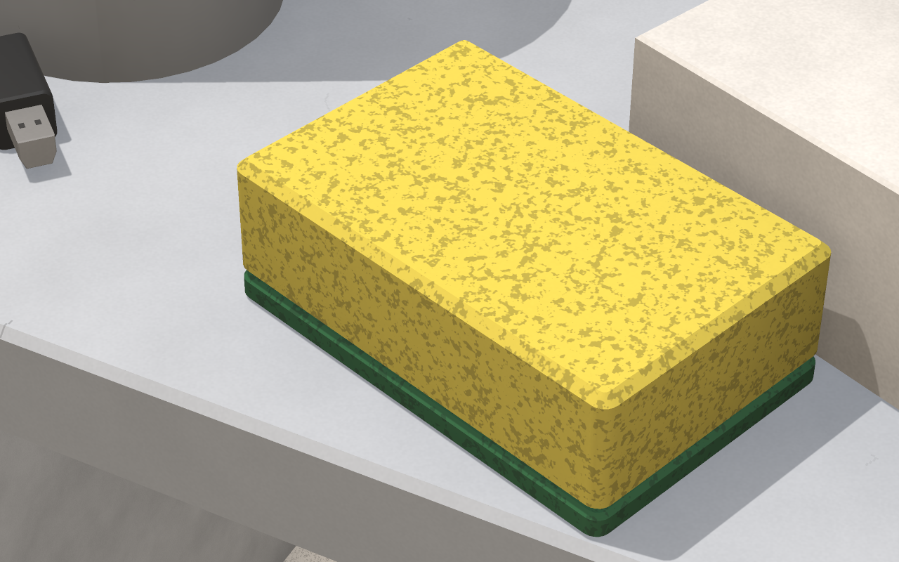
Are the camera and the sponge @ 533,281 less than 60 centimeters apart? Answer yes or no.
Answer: Yes.
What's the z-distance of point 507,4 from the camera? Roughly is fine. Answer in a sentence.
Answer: It's 54 centimeters away.
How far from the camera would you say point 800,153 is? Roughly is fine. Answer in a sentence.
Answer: That's 42 centimeters.
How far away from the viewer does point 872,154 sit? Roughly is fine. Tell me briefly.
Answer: Approximately 42 centimeters.
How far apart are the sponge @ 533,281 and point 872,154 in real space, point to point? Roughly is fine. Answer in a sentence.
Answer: It's about 7 centimeters.
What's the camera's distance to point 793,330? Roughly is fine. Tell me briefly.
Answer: Approximately 42 centimeters.
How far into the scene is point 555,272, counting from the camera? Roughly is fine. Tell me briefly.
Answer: 41 centimeters, roughly.
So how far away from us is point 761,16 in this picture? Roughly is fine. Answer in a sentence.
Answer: I'd say 45 centimeters.
